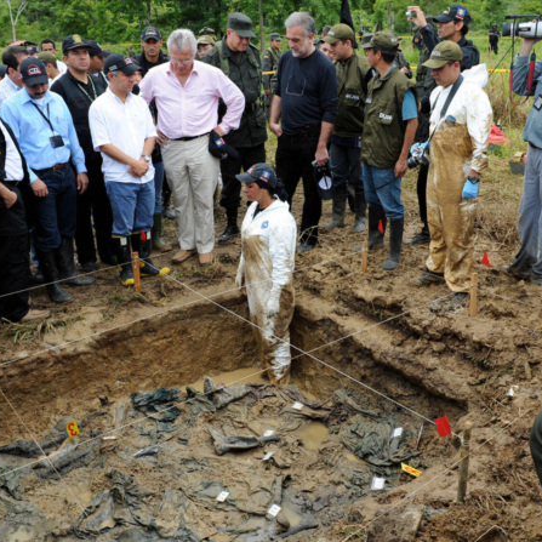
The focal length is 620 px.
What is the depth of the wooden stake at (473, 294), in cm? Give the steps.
Opposite edges: (474, 272), (473, 316)
Real size ~ 37.9 cm
Size in the image = sqrt((474 - 473)**2 + (316 - 272)**2) = 44 px
Distance from the camera = focal length * real size / size in the image = 620 * 37.9 / 44 = 534.0 cm
